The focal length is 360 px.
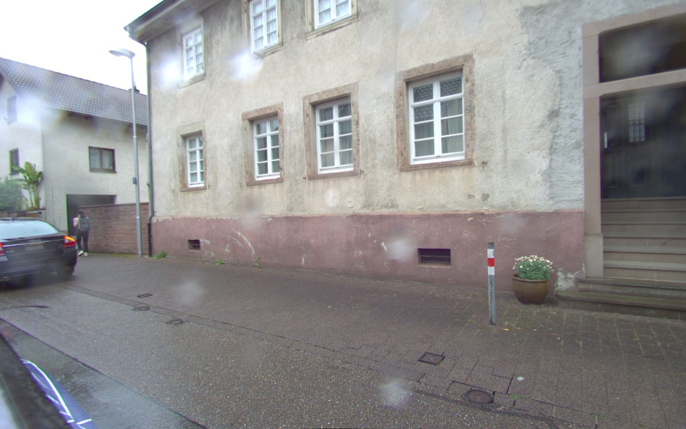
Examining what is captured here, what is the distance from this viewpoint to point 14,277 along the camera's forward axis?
677cm

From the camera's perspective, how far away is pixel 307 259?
7598 mm

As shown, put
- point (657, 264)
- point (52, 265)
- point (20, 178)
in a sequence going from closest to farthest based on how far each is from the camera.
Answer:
point (657, 264)
point (52, 265)
point (20, 178)

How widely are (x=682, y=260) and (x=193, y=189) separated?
1010 cm

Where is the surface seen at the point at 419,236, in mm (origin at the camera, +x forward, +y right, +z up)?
(6117, 1415, -383)

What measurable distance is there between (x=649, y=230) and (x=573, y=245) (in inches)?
57.8

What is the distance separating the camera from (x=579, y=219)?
15.8ft

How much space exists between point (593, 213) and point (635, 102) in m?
2.72

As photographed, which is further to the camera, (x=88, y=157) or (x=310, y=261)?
(x=88, y=157)

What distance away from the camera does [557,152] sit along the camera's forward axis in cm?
502

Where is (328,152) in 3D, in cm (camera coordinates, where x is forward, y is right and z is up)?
(746, -18, 124)

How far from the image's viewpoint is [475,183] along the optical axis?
5.65m

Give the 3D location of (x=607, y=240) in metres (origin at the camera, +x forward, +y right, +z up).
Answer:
(4.72, 3.58, -0.35)

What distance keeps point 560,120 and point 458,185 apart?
162 centimetres

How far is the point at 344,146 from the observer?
783 centimetres

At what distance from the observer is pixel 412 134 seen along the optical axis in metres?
6.41

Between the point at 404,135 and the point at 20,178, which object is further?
the point at 20,178

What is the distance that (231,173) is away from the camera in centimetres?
900

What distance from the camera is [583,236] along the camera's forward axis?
15.8 feet

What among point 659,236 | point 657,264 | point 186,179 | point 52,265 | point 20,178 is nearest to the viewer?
point 657,264

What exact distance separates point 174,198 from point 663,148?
11.2 m

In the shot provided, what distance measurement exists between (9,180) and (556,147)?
26.0 m

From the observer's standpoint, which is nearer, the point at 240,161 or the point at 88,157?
the point at 240,161
